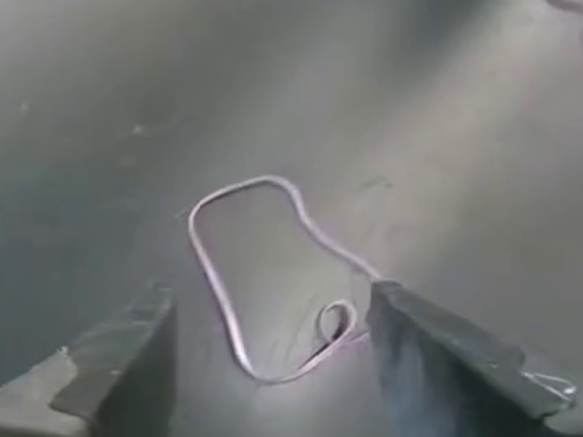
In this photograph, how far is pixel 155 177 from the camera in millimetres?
254

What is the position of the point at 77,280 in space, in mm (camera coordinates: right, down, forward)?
(-94, 27, 232)

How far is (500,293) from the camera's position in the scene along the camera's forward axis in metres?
0.283

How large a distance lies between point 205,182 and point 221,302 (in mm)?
58

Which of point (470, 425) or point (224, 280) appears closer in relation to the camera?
point (470, 425)

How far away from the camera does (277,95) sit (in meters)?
0.284

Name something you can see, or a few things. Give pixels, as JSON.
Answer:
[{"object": "dark rubber band", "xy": [272, 280]}]

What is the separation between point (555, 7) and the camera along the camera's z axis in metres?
0.350

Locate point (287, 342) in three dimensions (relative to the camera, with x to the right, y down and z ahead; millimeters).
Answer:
(-3, 56, 249)

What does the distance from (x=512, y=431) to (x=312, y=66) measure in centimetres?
25.2

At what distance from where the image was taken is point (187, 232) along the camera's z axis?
0.823 ft

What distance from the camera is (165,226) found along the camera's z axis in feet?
0.818

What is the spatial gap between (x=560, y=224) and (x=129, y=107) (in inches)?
9.05

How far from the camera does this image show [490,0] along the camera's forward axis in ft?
1.112

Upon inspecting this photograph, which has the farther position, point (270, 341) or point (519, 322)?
point (519, 322)

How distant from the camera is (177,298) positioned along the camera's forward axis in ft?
0.792

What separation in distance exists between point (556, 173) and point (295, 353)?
176 millimetres

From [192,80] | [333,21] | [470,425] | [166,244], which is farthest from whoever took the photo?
[333,21]
